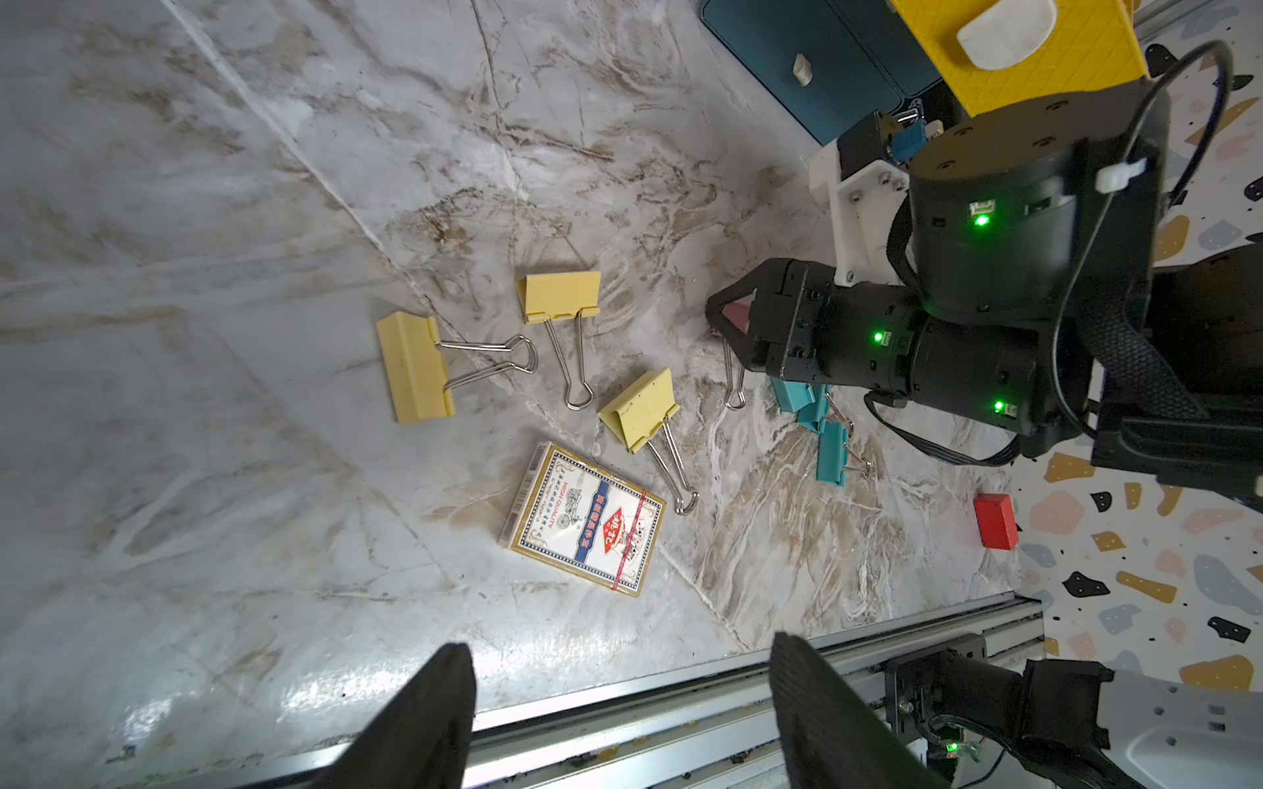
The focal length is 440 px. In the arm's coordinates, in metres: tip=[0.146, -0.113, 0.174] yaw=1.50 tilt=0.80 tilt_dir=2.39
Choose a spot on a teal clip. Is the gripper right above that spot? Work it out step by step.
Teal clip: at (796, 396)
Where the gripper would land: (451, 549)
Gap right in the image ≈ 0.259 m
Gap up in the image ≈ 0.094 m
Image right, in the arm's axes = (cos(yaw), sin(yaw)) = (cos(1.50), sin(1.50)) = (0.071, 0.997)
Image up, in the arm's axes = (-sin(yaw), cos(yaw)) = (-0.997, 0.071)
Move = gap right · image right + gap up · image up = 0.259 · (0.071, 0.997) + 0.094 · (-0.997, 0.071) = (-0.075, 0.265) m
Goal = tip + move = (0.146, -0.113) + (-0.075, 0.265) = (0.071, 0.152) m
Distance to move = √((-0.075)² + 0.265²) = 0.275 m
Lined up (within 0.02 m)? 0.275 ≥ 0.02, so no
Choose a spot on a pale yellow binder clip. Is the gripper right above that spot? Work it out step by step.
Pale yellow binder clip: at (423, 387)
Where the gripper would land: (451, 549)
Gap right in the image ≈ -0.020 m
Gap up in the image ≈ 0.078 m
Image right, in the arm's axes = (cos(yaw), sin(yaw)) = (cos(1.50), sin(1.50)) = (0.071, 0.997)
Image up, in the arm's axes = (-sin(yaw), cos(yaw)) = (-0.997, 0.071)
Move = gap right · image right + gap up · image up = -0.020 · (0.071, 0.997) + 0.078 · (-0.997, 0.071) = (-0.079, -0.014) m
Goal = tip + move = (0.146, -0.113) + (-0.079, -0.014) = (0.067, -0.127) m
Distance to move = √((-0.079)² + (-0.014)²) = 0.080 m
Lined up (within 0.02 m)? 0.080 ≥ 0.02, so no
